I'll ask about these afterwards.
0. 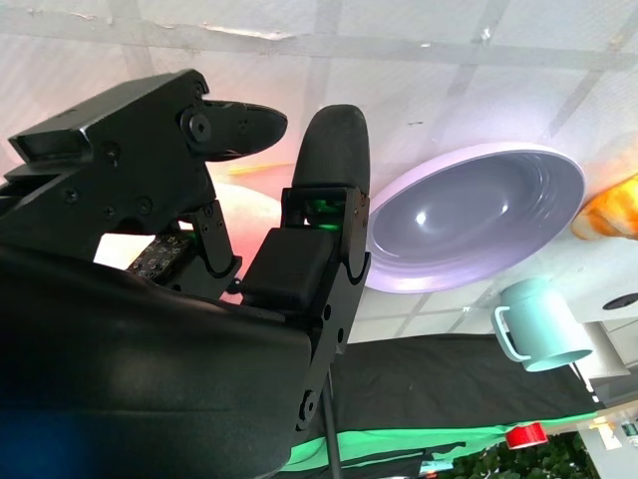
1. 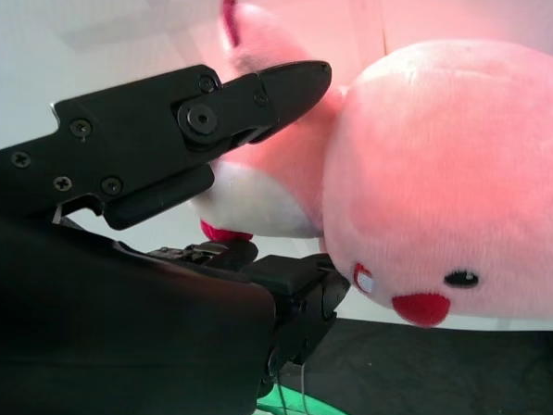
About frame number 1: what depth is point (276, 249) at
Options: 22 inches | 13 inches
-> 13 inches
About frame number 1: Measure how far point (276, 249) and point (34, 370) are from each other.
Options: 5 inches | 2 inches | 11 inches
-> 11 inches
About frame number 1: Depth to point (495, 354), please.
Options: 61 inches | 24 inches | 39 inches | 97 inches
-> 24 inches
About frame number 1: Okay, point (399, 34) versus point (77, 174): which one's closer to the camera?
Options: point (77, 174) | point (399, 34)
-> point (77, 174)
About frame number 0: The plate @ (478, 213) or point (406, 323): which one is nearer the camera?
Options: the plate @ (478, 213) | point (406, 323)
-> the plate @ (478, 213)
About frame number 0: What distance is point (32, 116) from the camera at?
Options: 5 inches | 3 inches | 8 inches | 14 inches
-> 8 inches
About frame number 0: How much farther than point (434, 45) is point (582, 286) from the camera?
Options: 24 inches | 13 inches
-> 13 inches
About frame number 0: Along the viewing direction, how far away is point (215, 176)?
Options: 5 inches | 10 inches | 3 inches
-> 10 inches
